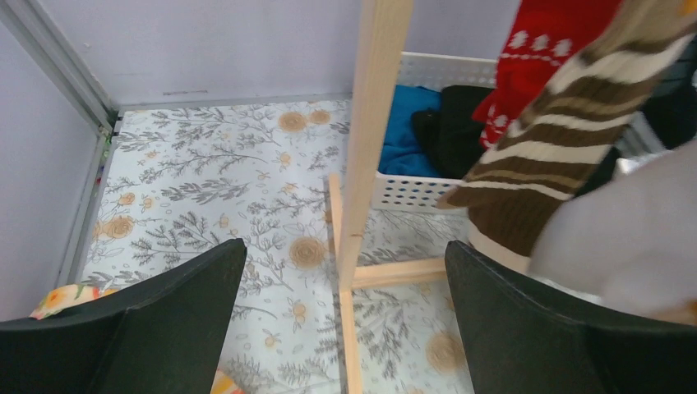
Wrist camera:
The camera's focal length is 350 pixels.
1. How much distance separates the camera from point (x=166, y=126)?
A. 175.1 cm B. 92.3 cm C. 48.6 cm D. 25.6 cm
C
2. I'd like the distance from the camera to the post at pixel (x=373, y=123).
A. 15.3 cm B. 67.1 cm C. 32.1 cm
A
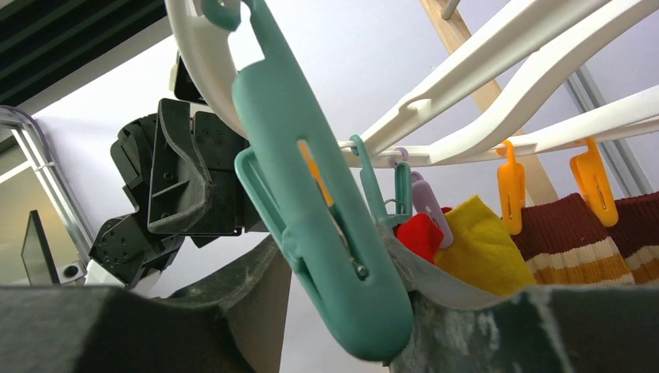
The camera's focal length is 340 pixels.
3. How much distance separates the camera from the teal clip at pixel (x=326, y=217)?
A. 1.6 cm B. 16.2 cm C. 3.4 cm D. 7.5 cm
D
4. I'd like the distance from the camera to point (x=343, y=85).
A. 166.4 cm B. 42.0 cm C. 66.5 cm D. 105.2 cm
C
